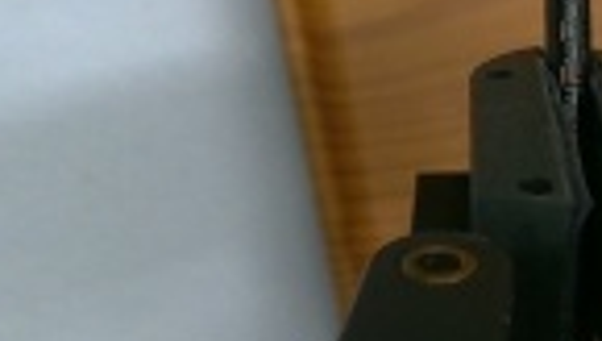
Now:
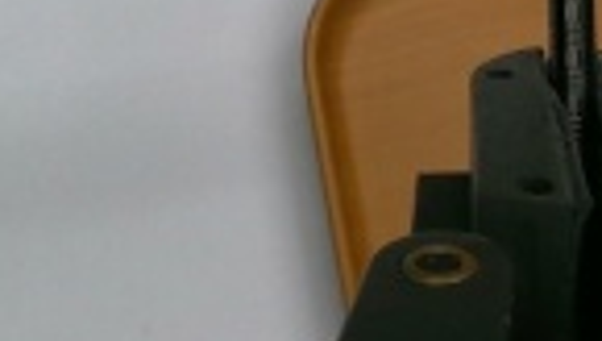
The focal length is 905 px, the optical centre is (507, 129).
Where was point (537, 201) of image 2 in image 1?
on the gripper
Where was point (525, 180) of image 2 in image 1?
on the gripper
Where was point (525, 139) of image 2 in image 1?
on the gripper
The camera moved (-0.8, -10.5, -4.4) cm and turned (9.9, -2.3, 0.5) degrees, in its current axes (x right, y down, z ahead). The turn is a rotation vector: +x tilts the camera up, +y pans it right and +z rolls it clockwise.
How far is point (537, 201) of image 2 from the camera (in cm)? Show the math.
In image 1: it moves with the camera, so can't triangulate
Estimated depth ≈ 7.8 cm
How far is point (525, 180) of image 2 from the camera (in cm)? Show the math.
In image 1: it moves with the camera, so can't triangulate
Estimated depth ≈ 8.1 cm
